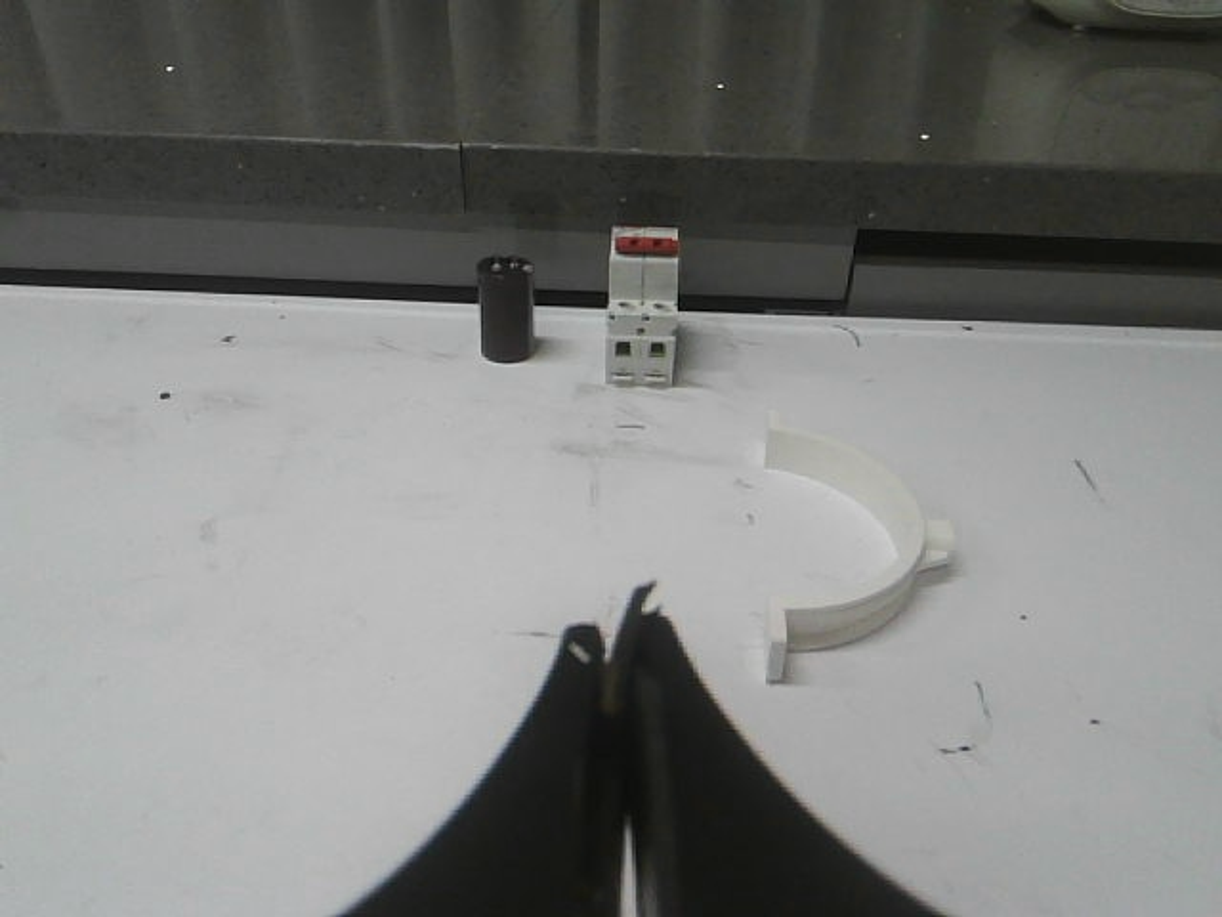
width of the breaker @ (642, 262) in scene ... 35 millimetres
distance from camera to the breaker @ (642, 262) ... 473 millimetres
